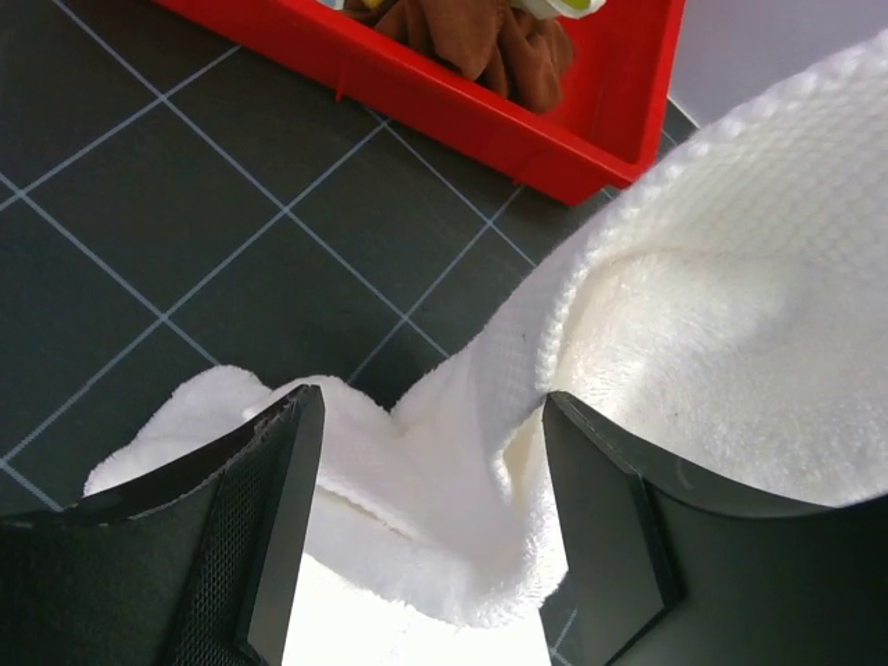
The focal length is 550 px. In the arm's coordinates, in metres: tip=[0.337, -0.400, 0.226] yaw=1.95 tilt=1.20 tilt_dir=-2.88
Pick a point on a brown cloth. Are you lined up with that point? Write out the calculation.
Brown cloth: at (516, 54)
Going straight down, the gripper lands at: (335, 461)
Gap right in the picture ≈ 0.092 m
Gap up in the picture ≈ 0.258 m
Picture right, in the arm's axes = (cos(yaw), sin(yaw)) = (cos(1.95), sin(1.95)) = (-0.370, 0.929)
Picture up, in the arm's axes = (-sin(yaw), cos(yaw)) = (-0.929, -0.370)
Move = gap right × picture right + gap up × picture up = 0.092 × (-0.370, 0.929) + 0.258 × (-0.929, -0.370) = (-0.274, -0.010) m
Target = tip + move = (0.337, -0.400) + (-0.274, -0.010) = (0.063, -0.410) m
Distance to move = √((-0.274)² + (-0.010)²) = 0.274 m
Lined up (within 0.02 m)? 0.274 ≥ 0.02, so no
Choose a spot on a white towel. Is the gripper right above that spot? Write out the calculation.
White towel: at (713, 371)
Going straight down, the gripper lands at: (335, 461)
Gap right in the picture ≈ 0.085 m
Gap up in the picture ≈ 0.011 m
Picture right, in the arm's axes = (cos(yaw), sin(yaw)) = (cos(1.95), sin(1.95)) = (-0.370, 0.929)
Picture up, in the arm's axes = (-sin(yaw), cos(yaw)) = (-0.929, -0.370)
Move = gap right × picture right + gap up × picture up = 0.085 × (-0.370, 0.929) + 0.011 × (-0.929, -0.370) = (-0.042, 0.075) m
Target = tip + move = (0.337, -0.400) + (-0.042, 0.075) = (0.295, -0.325) m
Distance to move = √((-0.042)² + 0.075²) = 0.086 m
Lined up (within 0.02 m)? 0.086 ≥ 0.02, so no
